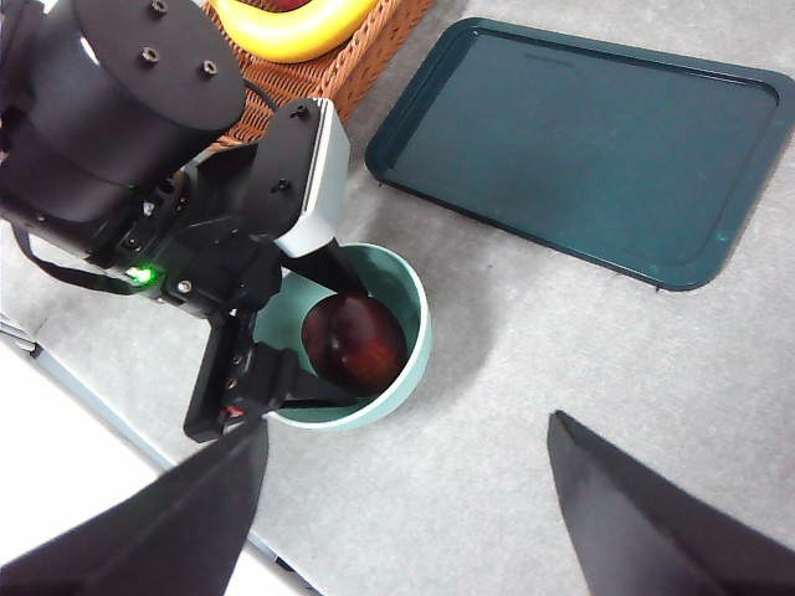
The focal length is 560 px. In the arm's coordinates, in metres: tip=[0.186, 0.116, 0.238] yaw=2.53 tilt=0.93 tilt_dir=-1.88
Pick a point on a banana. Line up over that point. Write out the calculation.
Banana: at (291, 25)
Where the gripper would land: (552, 533)
Gap right in the picture ≈ -0.160 m
Gap up in the picture ≈ 0.390 m
Picture right, in the arm's axes = (cos(yaw), sin(yaw)) = (cos(2.53), sin(2.53)) = (-0.819, 0.574)
Picture up, in the arm's axes = (-sin(yaw), cos(yaw)) = (-0.574, -0.819)
Move = gap right × picture right + gap up × picture up = -0.160 × (-0.819, 0.574) + 0.390 × (-0.574, -0.819) = (-0.093, -0.411) m
Target = tip + move = (0.186, 0.116) + (-0.093, -0.411) = (0.093, -0.295) m
Distance to move = √((-0.093)² + (-0.411)²) = 0.421 m
Lined up already (within 0.02 m)? 0.421 ≥ 0.02, so no
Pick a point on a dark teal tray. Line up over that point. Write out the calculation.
Dark teal tray: at (595, 149)
Where the gripper would land: (552, 533)
Gap right in the picture ≈ 0.058 m
Gap up in the picture ≈ 0.239 m
Picture right, in the arm's axes = (cos(yaw), sin(yaw)) = (cos(2.53), sin(2.53)) = (-0.819, 0.574)
Picture up, in the arm's axes = (-sin(yaw), cos(yaw)) = (-0.574, -0.819)
Move = gap right × picture right + gap up × picture up = 0.058 × (-0.819, 0.574) + 0.239 × (-0.574, -0.819) = (-0.185, -0.162) m
Target = tip + move = (0.186, 0.116) + (-0.185, -0.162) = (0.001, -0.046) m
Distance to move = √((-0.185)² + (-0.162)²) = 0.246 m
Lined up already (within 0.02 m)? 0.246 ≥ 0.02, so no
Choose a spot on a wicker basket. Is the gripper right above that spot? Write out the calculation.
Wicker basket: at (373, 51)
Where the gripper would land: (552, 533)
Gap right in the picture ≈ -0.094 m
Gap up in the picture ≈ 0.355 m
Picture right, in the arm's axes = (cos(yaw), sin(yaw)) = (cos(2.53), sin(2.53)) = (-0.819, 0.574)
Picture up, in the arm's axes = (-sin(yaw), cos(yaw)) = (-0.574, -0.819)
Move = gap right × picture right + gap up × picture up = -0.094 × (-0.819, 0.574) + 0.355 × (-0.574, -0.819) = (-0.127, -0.345) m
Target = tip + move = (0.186, 0.116) + (-0.127, -0.345) = (0.059, -0.229) m
Distance to move = √((-0.127)² + (-0.345)²) = 0.368 m
Lined up (within 0.02 m)? 0.368 ≥ 0.02, so no
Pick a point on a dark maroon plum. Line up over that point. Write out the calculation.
Dark maroon plum: at (354, 342)
Where the gripper would land: (552, 533)
Gap right in the picture ≈ -0.087 m
Gap up in the picture ≈ 0.093 m
Picture right, in the arm's axes = (cos(yaw), sin(yaw)) = (cos(2.53), sin(2.53)) = (-0.819, 0.574)
Picture up, in the arm's axes = (-sin(yaw), cos(yaw)) = (-0.574, -0.819)
Move = gap right × picture right + gap up × picture up = -0.087 × (-0.819, 0.574) + 0.093 × (-0.574, -0.819) = (0.018, -0.126) m
Target = tip + move = (0.186, 0.116) + (0.018, -0.126) = (0.204, -0.010) m
Distance to move = √(0.018² + (-0.126)²) = 0.127 m
Lined up already (within 0.02 m)? 0.127 ≥ 0.02, so no
